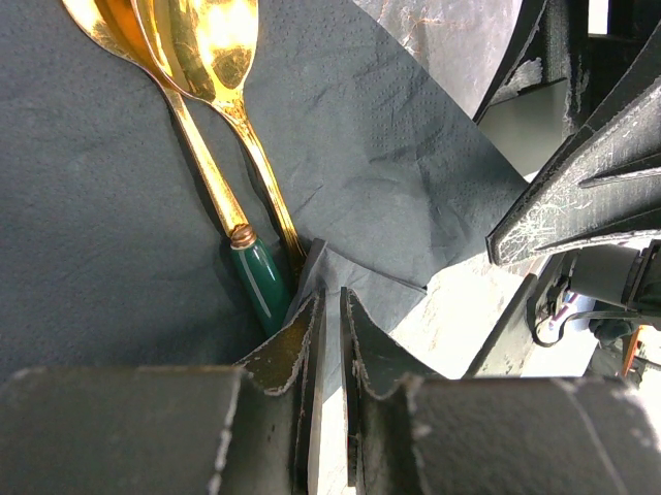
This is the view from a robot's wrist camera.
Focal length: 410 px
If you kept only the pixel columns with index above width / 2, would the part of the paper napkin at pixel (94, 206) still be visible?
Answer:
no
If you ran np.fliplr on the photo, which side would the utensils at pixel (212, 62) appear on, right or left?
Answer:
right
